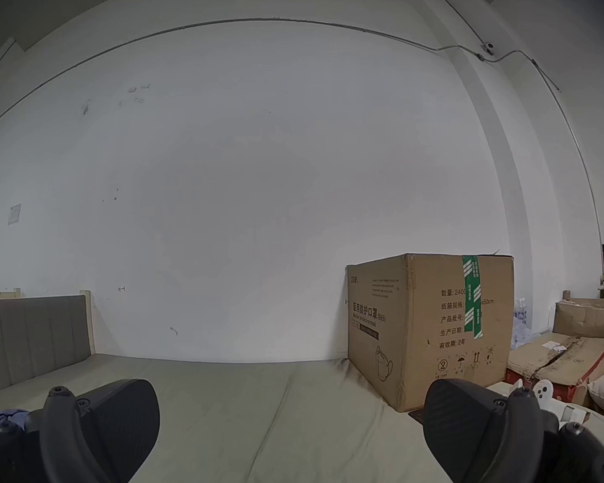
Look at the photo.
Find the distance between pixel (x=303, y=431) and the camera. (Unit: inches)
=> 19.7in
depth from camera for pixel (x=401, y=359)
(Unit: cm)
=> 62.6cm
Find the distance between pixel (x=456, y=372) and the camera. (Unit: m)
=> 0.605m
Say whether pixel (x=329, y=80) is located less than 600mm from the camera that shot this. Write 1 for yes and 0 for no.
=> 0
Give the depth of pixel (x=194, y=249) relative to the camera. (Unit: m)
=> 1.170m
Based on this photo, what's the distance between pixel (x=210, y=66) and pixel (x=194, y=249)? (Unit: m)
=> 1.381m
